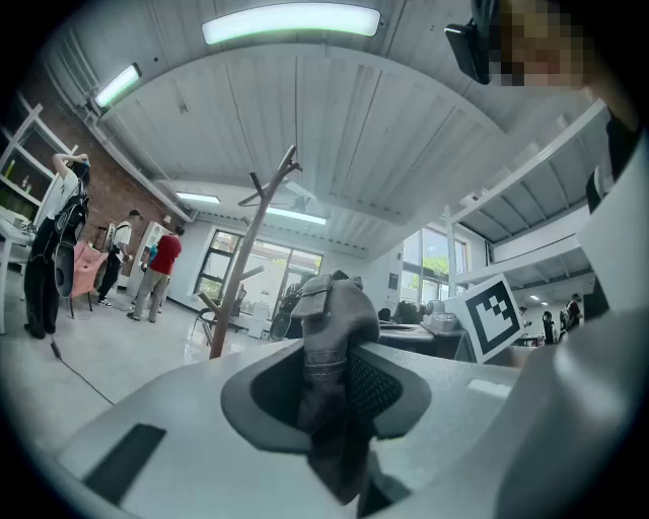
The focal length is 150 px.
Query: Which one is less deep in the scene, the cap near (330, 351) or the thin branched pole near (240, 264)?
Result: the cap
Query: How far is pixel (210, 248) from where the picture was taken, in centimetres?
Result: About 398.9 centimetres from the camera.
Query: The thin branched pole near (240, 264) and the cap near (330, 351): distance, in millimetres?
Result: approx 409 millimetres
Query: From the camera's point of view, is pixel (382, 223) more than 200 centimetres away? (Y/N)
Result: Y.
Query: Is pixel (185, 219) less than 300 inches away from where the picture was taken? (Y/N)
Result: Y.
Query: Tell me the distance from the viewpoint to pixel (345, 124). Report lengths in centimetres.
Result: 128.6 centimetres.
